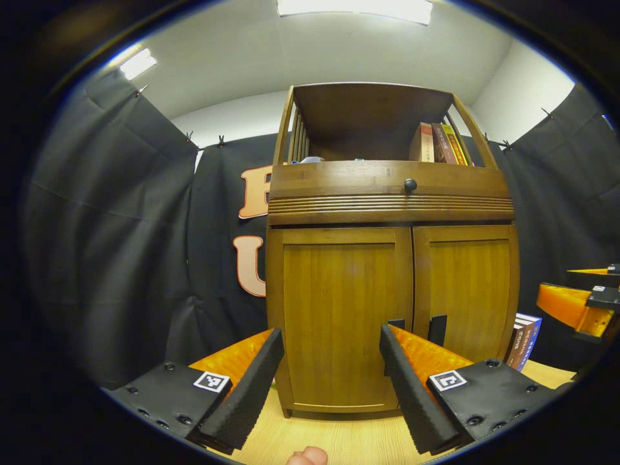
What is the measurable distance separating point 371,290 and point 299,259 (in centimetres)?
14.8

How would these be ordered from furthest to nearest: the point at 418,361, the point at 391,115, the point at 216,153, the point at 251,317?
the point at 216,153 → the point at 251,317 → the point at 391,115 → the point at 418,361

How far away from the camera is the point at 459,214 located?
340 mm

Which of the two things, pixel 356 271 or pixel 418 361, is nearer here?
pixel 418 361

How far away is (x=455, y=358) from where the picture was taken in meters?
0.072

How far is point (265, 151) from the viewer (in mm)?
1072

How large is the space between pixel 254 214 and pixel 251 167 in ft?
1.062

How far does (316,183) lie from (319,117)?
535mm

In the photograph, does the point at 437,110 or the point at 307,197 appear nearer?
the point at 307,197

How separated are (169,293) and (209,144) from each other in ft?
3.570

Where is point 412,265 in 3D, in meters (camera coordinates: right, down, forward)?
(0.190, 0.071, 0.347)

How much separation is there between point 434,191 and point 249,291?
0.857 meters

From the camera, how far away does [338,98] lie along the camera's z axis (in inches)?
24.31

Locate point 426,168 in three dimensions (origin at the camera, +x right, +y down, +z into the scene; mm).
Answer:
(248, -160, 376)

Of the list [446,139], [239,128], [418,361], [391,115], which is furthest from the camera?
[239,128]

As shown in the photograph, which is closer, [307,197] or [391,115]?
[307,197]

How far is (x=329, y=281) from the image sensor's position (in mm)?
367

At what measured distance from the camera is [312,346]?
346 mm

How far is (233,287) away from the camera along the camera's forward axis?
3.133ft

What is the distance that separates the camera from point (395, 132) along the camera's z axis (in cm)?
76.1

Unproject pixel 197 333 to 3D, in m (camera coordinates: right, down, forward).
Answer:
(-0.578, 0.565, 0.811)

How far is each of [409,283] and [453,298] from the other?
0.350ft

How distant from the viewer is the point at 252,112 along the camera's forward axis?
1902 mm
